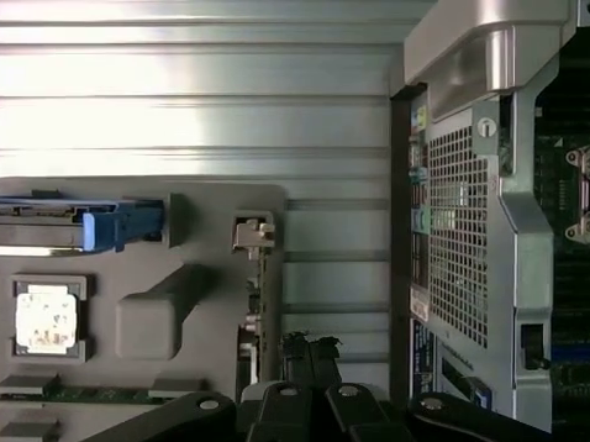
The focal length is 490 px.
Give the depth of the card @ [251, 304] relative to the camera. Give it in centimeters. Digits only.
29.7
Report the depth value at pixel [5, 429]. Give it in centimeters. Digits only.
34.8
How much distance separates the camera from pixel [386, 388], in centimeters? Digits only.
37.9
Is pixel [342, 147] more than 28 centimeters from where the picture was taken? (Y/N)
Y.
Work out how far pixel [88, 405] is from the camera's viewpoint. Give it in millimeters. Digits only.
336
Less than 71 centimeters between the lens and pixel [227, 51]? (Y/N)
Y.
